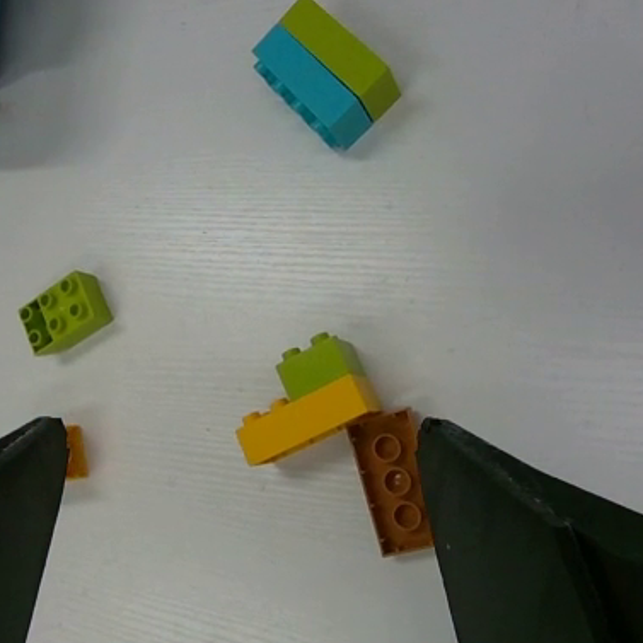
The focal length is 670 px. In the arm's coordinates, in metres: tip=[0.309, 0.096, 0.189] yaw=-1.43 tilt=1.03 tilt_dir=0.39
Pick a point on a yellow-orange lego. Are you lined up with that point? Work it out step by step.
Yellow-orange lego: at (268, 435)
Where the gripper would land, going straight down: (395, 428)
Offset right in the image ≈ -0.055 m
Offset up in the image ≈ -0.003 m
Image right, in the arm's axes = (cos(yaw), sin(yaw)) = (cos(-1.43), sin(-1.43)) = (0.140, -0.990)
Image up, in the arm's axes = (-sin(yaw), cos(yaw)) = (0.990, 0.140)
Move = offset right · image right + offset up · image up = -0.055 · (0.140, -0.990) + (-0.003) · (0.990, 0.140) = (-0.011, 0.054) m
Goal = tip + move = (0.309, 0.096) + (-0.011, 0.054) = (0.298, 0.150) m
Distance to move = √((-0.011)² + 0.054²) = 0.055 m
Lined up (within 0.02 m)? 0.055 ≥ 0.02, so no
